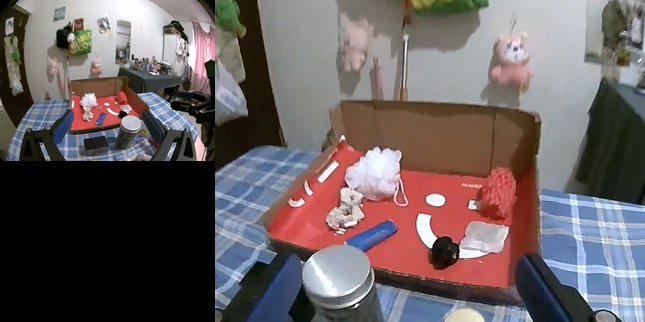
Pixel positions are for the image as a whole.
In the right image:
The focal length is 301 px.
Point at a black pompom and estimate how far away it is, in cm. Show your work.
Location: (444, 251)
Edge pixels: (429, 253), (459, 253)
Size in pixels = 459 - 429 = 30 px
True size ≈ 3.7 cm
Depth = focal length * true size / size in pixels = 301 * 3.7 / 30 = 37.1 cm
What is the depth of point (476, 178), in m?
0.53
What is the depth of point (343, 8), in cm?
134.1
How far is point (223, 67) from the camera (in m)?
1.23
